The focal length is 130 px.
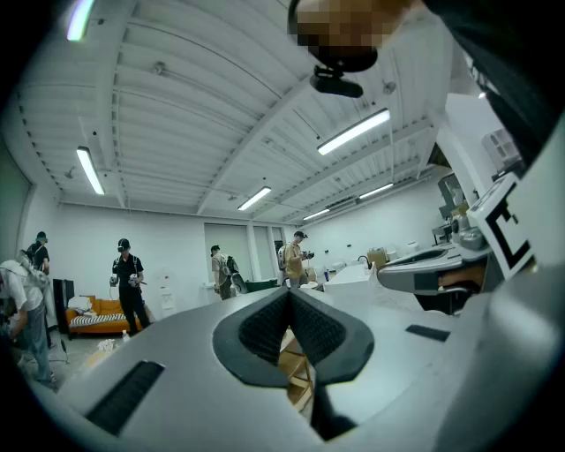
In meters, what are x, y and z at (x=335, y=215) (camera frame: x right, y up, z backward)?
(2.004, 0.334, -5.193)

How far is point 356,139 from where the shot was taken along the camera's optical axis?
202.2 centimetres

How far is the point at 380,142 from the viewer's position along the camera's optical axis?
2043 mm

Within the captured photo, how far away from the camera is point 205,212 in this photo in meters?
3.380

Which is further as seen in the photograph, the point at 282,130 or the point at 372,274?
the point at 372,274

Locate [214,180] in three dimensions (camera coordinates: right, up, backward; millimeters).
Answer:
(-1358, 834, -2308)

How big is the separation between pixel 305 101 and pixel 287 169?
1367 millimetres

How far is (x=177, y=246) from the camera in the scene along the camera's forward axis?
2.733m

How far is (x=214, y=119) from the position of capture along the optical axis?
126.8 cm

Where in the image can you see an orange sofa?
[96,311]

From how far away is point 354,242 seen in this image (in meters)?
4.875

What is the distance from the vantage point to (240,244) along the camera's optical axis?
4218mm

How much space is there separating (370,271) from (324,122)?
95.44 inches

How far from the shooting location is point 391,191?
152.26 inches

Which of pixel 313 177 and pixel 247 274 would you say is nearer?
pixel 313 177

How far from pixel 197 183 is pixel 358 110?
3.071 meters

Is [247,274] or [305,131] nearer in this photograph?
[305,131]

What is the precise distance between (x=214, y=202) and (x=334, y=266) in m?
4.755
